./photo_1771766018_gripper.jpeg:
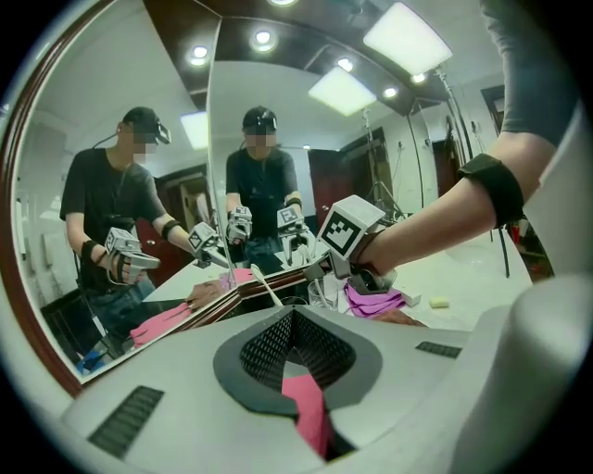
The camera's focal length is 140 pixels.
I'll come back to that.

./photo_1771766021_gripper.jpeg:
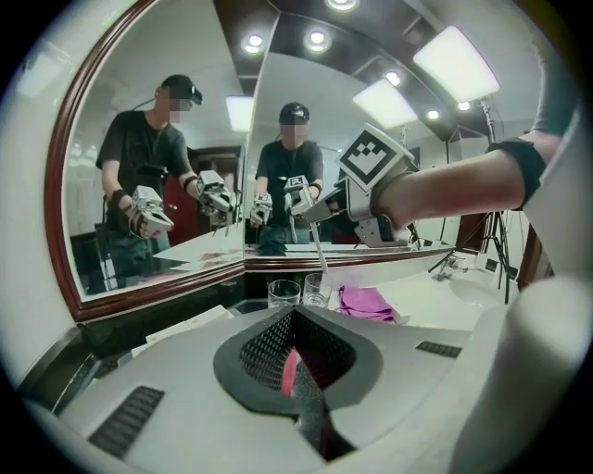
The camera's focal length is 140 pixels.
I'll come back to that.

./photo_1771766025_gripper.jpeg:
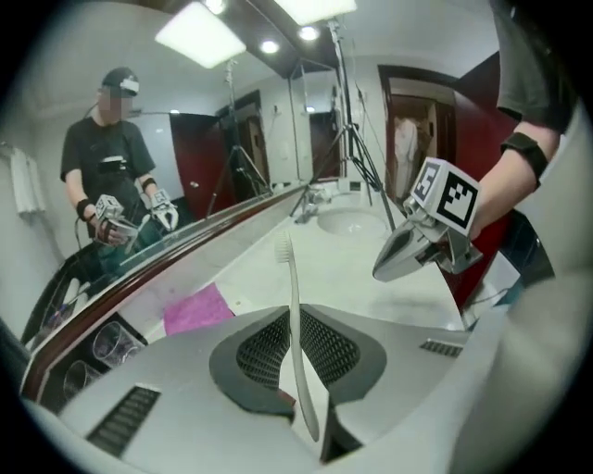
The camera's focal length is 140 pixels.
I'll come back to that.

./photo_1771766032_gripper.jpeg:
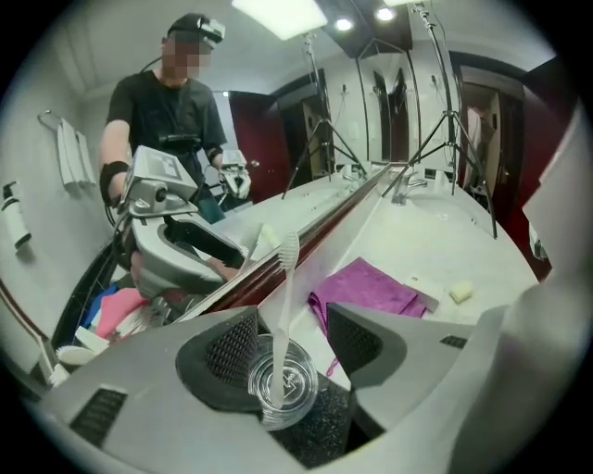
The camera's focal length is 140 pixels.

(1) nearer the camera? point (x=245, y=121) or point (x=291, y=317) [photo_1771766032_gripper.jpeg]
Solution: point (x=291, y=317)
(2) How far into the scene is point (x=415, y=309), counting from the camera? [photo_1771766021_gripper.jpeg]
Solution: 0.34 meters
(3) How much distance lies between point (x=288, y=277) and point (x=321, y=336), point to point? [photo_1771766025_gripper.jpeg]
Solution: 0.28 meters
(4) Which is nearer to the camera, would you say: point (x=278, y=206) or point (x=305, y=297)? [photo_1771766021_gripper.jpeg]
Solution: point (x=305, y=297)
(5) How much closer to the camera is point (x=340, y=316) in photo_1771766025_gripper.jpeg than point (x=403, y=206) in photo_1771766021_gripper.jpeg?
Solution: 0.08 meters
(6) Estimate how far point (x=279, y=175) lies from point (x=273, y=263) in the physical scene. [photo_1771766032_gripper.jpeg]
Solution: 1.82 meters
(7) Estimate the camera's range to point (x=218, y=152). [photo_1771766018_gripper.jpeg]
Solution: 1.43 meters
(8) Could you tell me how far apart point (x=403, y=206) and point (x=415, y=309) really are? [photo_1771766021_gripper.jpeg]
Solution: 0.43 meters
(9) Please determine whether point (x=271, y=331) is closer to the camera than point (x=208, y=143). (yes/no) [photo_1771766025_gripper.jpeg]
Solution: yes
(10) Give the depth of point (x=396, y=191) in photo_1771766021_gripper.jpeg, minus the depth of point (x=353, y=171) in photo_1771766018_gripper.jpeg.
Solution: -1.83 meters
